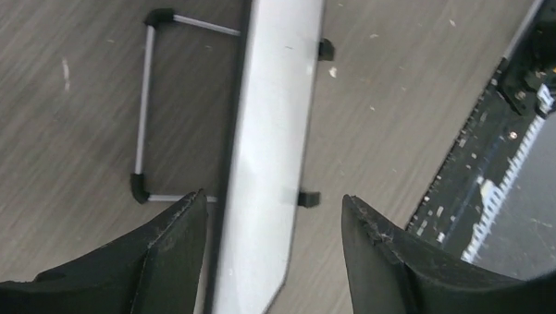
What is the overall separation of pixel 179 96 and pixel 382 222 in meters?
0.263

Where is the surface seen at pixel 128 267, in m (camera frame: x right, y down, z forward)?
(-0.029, 0.021, 0.077)

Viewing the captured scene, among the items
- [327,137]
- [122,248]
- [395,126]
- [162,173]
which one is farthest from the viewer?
[395,126]

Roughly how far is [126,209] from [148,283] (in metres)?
0.264

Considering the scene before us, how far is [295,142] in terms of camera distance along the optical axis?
1.036 feet

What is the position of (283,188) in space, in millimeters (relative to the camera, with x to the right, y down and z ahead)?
(4, 23, 295)

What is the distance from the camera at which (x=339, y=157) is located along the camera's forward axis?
0.419m

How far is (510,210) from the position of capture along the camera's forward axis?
55.7 centimetres

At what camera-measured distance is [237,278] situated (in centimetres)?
20.2

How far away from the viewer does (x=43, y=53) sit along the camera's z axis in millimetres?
289

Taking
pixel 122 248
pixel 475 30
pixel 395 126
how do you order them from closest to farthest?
pixel 122 248 < pixel 395 126 < pixel 475 30

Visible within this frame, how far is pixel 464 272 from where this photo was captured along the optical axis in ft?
0.242

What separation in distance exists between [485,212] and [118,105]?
0.472m

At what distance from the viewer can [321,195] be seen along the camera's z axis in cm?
40.9

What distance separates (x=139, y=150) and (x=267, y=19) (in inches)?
7.24

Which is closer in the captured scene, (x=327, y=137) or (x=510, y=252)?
(x=327, y=137)

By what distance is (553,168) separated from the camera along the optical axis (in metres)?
0.595

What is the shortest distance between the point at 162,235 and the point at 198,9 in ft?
0.923

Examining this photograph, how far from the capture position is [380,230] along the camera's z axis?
0.102m

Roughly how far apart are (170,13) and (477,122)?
0.400m

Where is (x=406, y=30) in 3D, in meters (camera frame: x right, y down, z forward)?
(0.144, -0.142, 0.443)

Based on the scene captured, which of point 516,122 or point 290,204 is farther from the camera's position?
point 516,122

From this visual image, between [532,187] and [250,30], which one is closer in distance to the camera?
[250,30]
